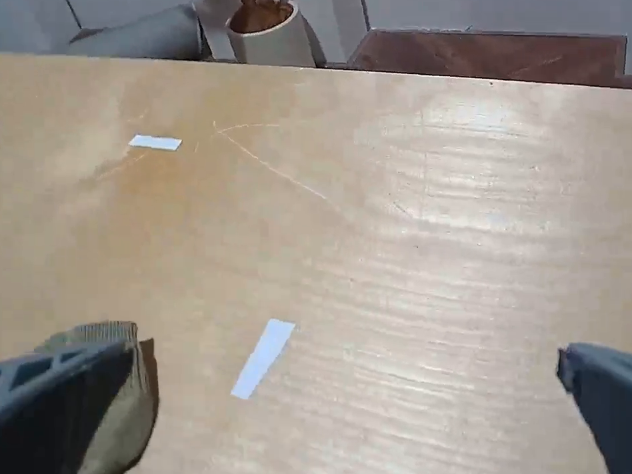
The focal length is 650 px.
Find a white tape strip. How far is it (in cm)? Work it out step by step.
Pixel: (274, 339)
Edges: (241, 398), (283, 321)
Size in the image = sqrt((283 - 241)^2 + (398 - 321)^2) = 88 px
True size: about 4.2 cm
Depth = focal length * true size / size in the image = 650 * 4.2 / 88 = 31.0 cm
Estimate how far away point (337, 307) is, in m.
0.321
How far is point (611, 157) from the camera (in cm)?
35.8
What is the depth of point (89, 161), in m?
0.468
